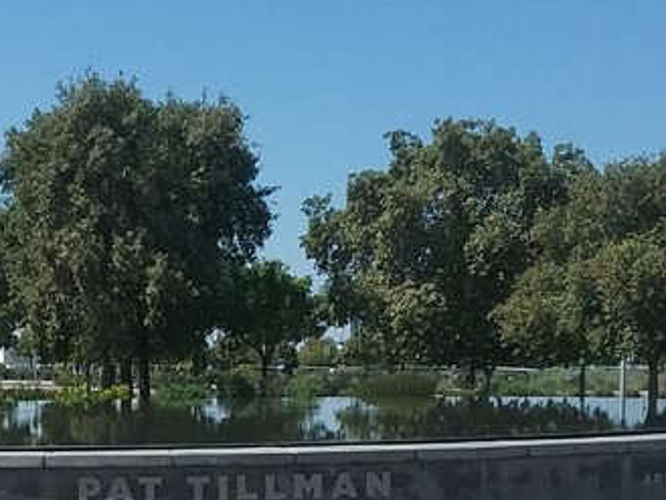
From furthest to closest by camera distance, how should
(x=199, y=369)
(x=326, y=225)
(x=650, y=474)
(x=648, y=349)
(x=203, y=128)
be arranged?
(x=199, y=369), (x=326, y=225), (x=203, y=128), (x=648, y=349), (x=650, y=474)

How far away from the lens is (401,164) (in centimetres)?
3470

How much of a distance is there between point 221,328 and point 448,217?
6151mm

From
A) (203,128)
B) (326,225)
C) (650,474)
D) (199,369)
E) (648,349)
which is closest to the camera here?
(650,474)

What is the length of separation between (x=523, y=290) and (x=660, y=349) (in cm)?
396

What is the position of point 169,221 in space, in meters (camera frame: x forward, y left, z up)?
(27.37, 3.45, 0.61)

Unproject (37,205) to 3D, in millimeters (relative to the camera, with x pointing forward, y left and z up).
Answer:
(27448, 6322, 968)

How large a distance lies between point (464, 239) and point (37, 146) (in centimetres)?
1026

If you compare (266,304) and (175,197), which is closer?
(175,197)

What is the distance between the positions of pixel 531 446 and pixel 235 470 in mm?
2745

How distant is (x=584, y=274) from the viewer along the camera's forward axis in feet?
81.0

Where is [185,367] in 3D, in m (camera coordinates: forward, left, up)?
(48.34, 5.50, -4.39)

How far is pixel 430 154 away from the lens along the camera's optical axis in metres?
32.9

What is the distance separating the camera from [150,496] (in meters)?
11.5

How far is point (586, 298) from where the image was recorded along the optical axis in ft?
81.5

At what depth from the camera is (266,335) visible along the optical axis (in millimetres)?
47002

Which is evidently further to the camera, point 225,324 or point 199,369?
point 199,369

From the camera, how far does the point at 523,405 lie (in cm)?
1992

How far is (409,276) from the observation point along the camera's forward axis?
3137cm

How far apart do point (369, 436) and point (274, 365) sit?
53.7 meters

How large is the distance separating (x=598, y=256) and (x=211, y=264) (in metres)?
8.20

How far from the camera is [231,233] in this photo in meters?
29.5

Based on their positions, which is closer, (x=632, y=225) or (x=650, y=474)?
(x=650, y=474)
